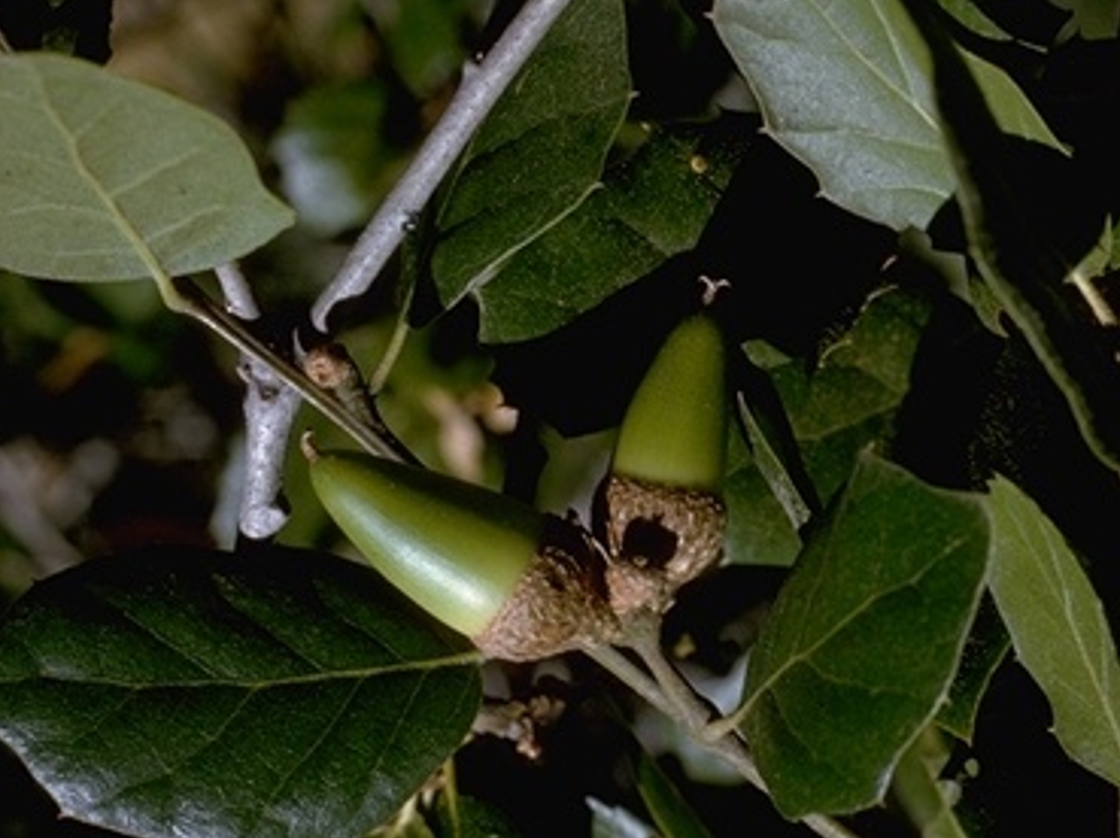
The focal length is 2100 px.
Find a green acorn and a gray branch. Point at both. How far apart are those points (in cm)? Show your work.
Green acorn: pixel (669, 472), depth ≈ 18.2 cm
Gray branch: pixel (550, 1), depth ≈ 17.8 cm
Gap in the image plane ≈ 4.1 cm
Depth gap = 18.2 − 17.8 = 0.4 cm
Distance = √(gap in the image plane² + depth gap²) = √(4.1² + 0.4²) = 4.1 cm
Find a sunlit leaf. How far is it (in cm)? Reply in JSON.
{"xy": [223, 696], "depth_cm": 18.0}
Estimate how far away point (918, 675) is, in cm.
16.3
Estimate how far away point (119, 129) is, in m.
0.160
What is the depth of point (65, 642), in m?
0.175
